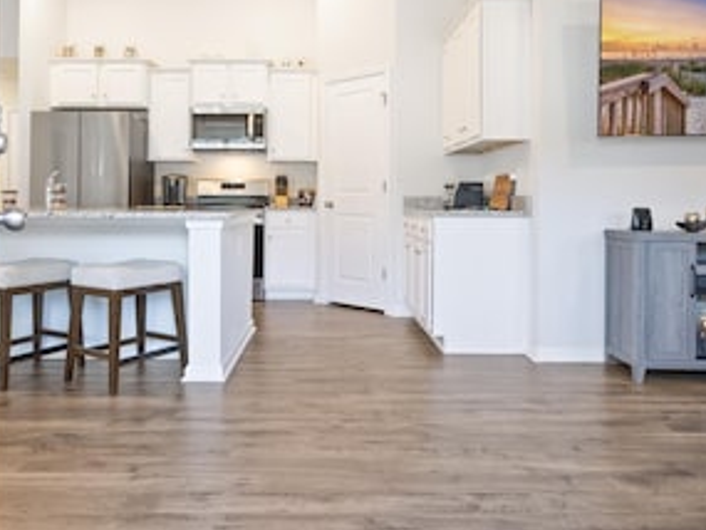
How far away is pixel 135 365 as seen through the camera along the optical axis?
4041 millimetres

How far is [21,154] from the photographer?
269 inches

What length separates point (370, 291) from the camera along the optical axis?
6121 mm

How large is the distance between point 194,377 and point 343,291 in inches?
112

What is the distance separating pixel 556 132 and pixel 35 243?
315 cm

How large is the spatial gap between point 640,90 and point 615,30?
1.19 feet

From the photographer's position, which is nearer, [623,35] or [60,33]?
[623,35]

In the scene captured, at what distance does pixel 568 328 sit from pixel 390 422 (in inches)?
65.5

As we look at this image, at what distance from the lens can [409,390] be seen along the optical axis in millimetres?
3597

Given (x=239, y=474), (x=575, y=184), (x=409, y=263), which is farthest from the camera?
(x=409, y=263)

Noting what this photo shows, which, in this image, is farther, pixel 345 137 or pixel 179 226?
pixel 345 137

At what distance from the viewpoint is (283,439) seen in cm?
284

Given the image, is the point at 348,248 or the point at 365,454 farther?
the point at 348,248

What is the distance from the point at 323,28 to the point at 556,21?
2.77 meters

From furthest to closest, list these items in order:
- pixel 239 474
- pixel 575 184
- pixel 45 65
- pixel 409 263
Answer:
pixel 45 65 → pixel 409 263 → pixel 575 184 → pixel 239 474

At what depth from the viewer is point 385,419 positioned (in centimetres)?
311

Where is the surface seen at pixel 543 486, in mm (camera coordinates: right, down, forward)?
(618, 712, 2434)

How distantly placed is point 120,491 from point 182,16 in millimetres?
5921

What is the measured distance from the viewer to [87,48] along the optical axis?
7084mm

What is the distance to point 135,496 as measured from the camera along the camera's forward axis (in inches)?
90.5

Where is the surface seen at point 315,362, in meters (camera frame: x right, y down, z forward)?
(-0.22, 0.54, 4.14)

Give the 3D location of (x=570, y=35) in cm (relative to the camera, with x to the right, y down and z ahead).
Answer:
(130, -138, 415)

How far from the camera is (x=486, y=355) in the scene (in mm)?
4399
